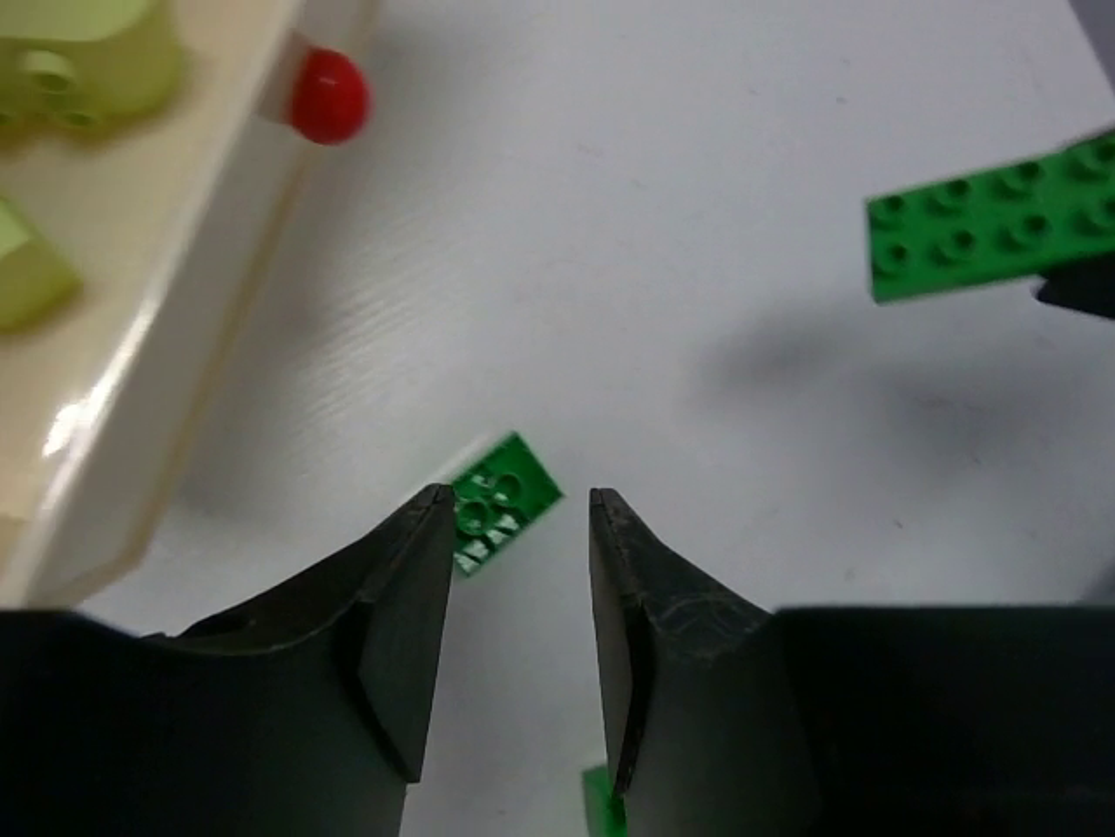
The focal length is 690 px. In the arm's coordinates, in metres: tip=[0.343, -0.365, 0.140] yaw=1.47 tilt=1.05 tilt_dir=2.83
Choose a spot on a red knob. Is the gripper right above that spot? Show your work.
Red knob: at (335, 100)
Going straight down, the gripper lands at: (425, 506)
Error right in the picture: about -0.043 m
Error up in the picture: about 0.084 m
Picture right, in the arm's axes = (cos(yaw), sin(yaw)) = (cos(1.47), sin(1.47)) = (0.101, 0.995)
Picture up, in the arm's axes = (-sin(yaw), cos(yaw)) = (-0.995, 0.101)
Move = error right * picture right + error up * picture up = -0.043 * (0.101, 0.995) + 0.084 * (-0.995, 0.101) = (-0.088, -0.034) m
Target = tip + move = (0.343, -0.365) + (-0.088, -0.034) = (0.255, -0.399) m
Distance to move = sqrt((-0.088)^2 + (-0.034)^2) = 0.094 m
Lined up (within 0.02 m)? 0.094 >= 0.02, so no
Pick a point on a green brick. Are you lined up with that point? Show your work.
Green brick: at (1020, 218)
Going straight down, the gripper lands at: (425, 506)
Error right in the picture: about 0.128 m
Error up in the picture: about 0.073 m
Picture right, in the arm's axes = (cos(yaw), sin(yaw)) = (cos(1.47), sin(1.47)) = (0.101, 0.995)
Picture up, in the arm's axes = (-sin(yaw), cos(yaw)) = (-0.995, 0.101)
Move = error right * picture right + error up * picture up = 0.128 * (0.101, 0.995) + 0.073 * (-0.995, 0.101) = (-0.060, 0.135) m
Target = tip + move = (0.343, -0.365) + (-0.060, 0.135) = (0.283, -0.230) m
Distance to move = sqrt((-0.060)^2 + 0.135^2) = 0.148 m
Lined up (within 0.02 m)? 0.148 >= 0.02, so no
